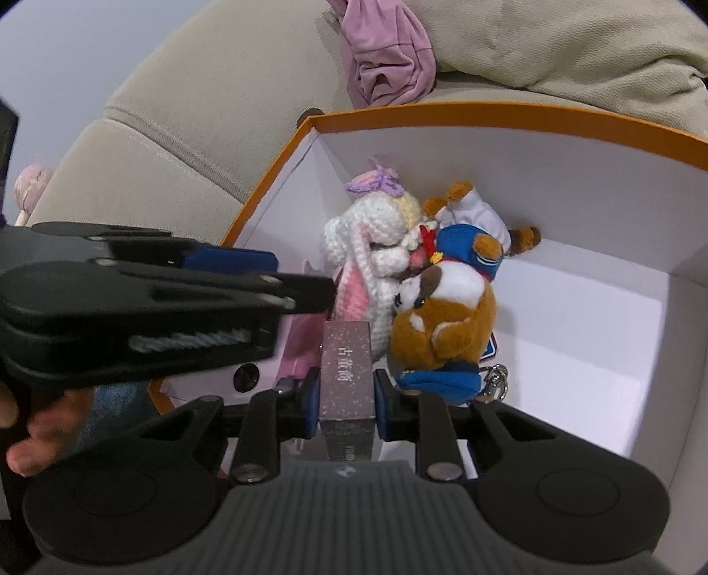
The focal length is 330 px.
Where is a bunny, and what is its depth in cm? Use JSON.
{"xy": [375, 220], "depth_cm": 18.6}
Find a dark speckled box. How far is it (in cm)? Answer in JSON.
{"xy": [348, 414], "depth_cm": 10.6}
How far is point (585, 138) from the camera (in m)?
0.10
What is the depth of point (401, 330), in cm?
17.4
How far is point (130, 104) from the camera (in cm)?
28.4
